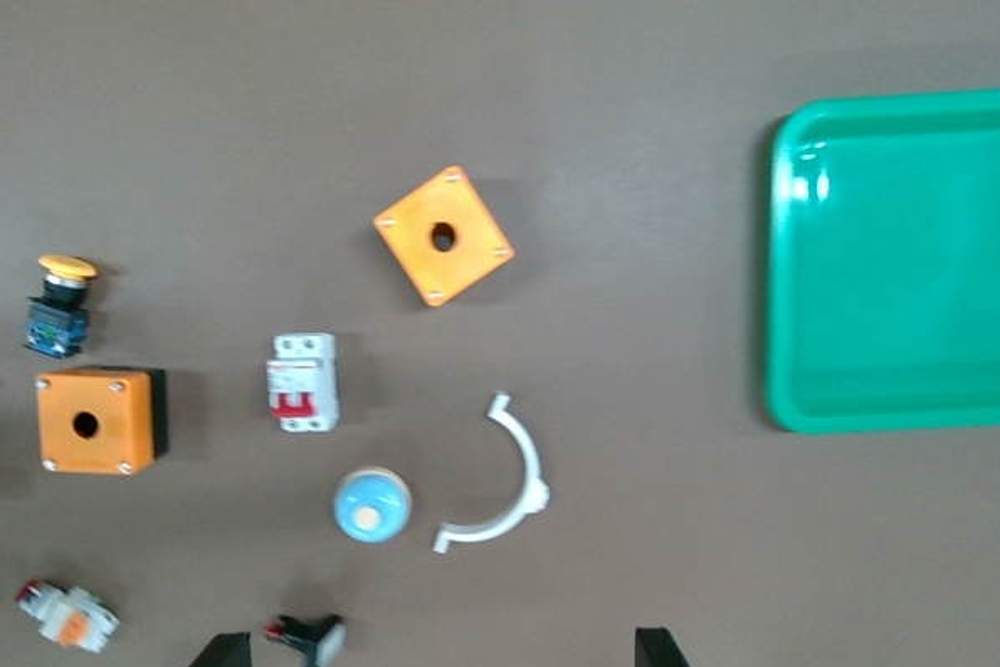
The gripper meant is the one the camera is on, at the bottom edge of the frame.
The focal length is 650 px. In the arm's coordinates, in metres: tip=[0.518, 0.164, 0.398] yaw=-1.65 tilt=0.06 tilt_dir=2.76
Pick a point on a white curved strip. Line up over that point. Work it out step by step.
White curved strip: pixel (533, 499)
Going straight down, the gripper lands at: (478, 391)
Gap right in the image ≈ 0.046 m
Gap up in the image ≈ -0.093 m
Image right, in the arm's axes = (cos(yaw), sin(yaw)) = (cos(-1.65), sin(-1.65)) = (-0.079, -0.997)
Image up, in the arm's axes = (-sin(yaw), cos(yaw)) = (0.997, -0.079)
Move = gap right × image right + gap up × image up = 0.046 × (-0.079, -0.997) + (-0.093) × (0.997, -0.079) = (-0.096, -0.039) m
Target = tip + move = (0.518, 0.164) + (-0.096, -0.039) = (0.422, 0.125) m
Distance to move = √((-0.096)² + (-0.039)²) = 0.104 m
Lined up already (within 0.02 m)? 0.104 ≥ 0.02, so no
